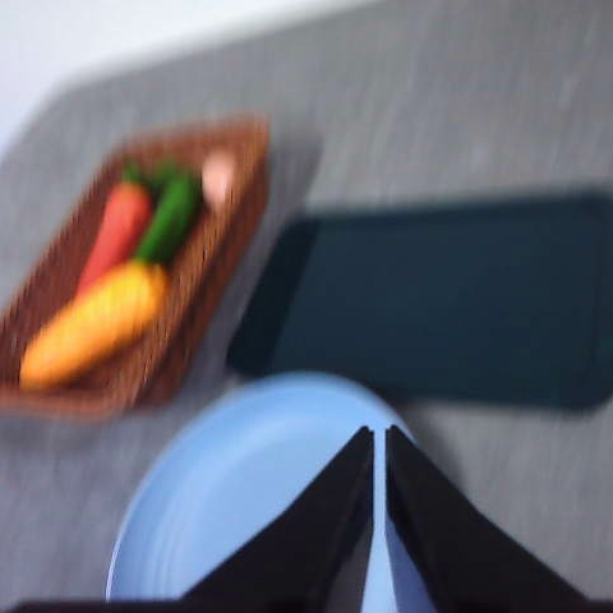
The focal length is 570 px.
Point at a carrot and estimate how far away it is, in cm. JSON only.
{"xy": [127, 217], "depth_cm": 51.8}
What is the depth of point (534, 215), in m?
0.386
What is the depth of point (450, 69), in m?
0.529
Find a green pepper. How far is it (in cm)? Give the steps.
Pixel: (166, 233)
Endpoints: (154, 213), (188, 228)
Apparent size = √((188 − 154)² + (228 − 213)²) = 37 px
True size ≈ 3.1 cm
Depth = focal length × true size ÷ apparent size = 570 × 3.1 ÷ 37 = 47.8 cm
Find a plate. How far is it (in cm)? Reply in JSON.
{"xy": [236, 466], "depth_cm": 37.1}
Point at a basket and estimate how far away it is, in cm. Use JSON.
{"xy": [146, 373], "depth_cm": 37.0}
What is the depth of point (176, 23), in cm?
82.5
